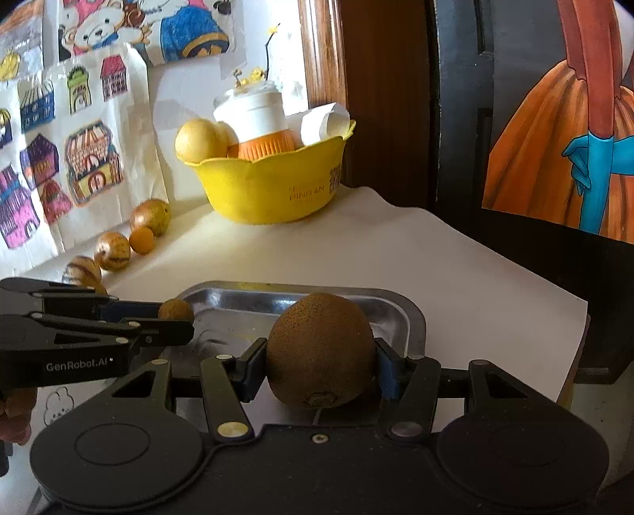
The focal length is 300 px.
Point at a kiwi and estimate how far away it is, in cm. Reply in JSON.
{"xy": [320, 347], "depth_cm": 11.2}
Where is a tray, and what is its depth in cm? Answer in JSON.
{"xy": [234, 313], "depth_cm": 22.6}
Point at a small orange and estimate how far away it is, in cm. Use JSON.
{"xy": [142, 238], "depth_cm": 31.9}
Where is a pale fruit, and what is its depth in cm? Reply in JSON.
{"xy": [201, 140], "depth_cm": 26.1}
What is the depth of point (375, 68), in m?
0.345
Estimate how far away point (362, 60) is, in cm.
32.7
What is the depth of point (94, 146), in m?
0.279
